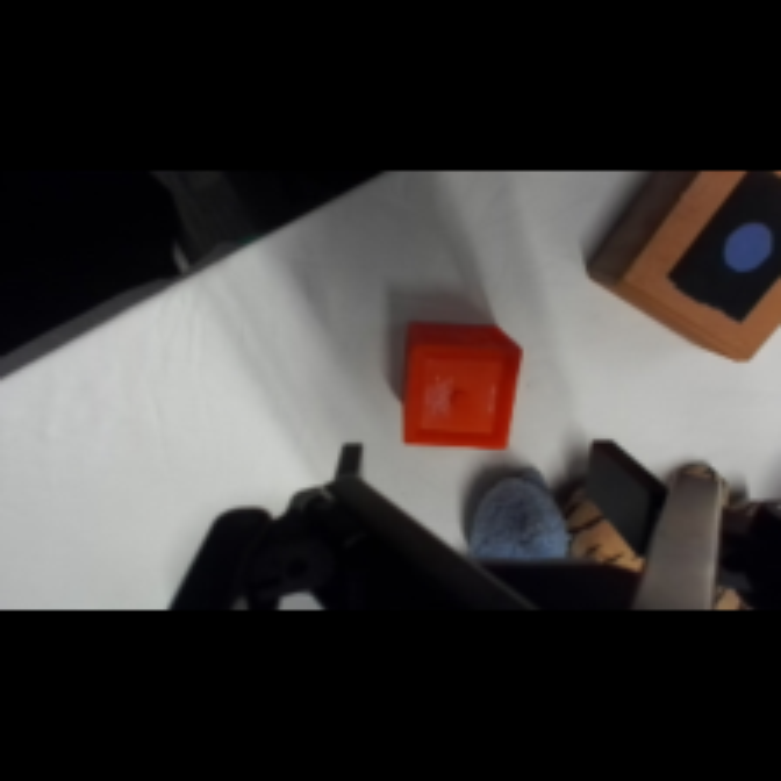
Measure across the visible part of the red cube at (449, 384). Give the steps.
True span ~ 5.5 cm
Endpoints: (406, 382), (514, 388)
Span in pixels = sqrt((514 - 406)**2 + (388 - 382)**2) = 108 px
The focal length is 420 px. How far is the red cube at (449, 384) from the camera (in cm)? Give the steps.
Depth = focal length * true span / span in pixels = 420 * 5.5 / 108 = 21.4 cm
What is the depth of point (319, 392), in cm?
27.0
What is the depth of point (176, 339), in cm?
26.0
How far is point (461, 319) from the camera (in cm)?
25.3
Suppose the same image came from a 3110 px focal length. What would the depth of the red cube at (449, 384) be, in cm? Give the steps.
Depth = focal length * true span / span in pixels = 3110 * 5.5 / 108 = 158.4 cm
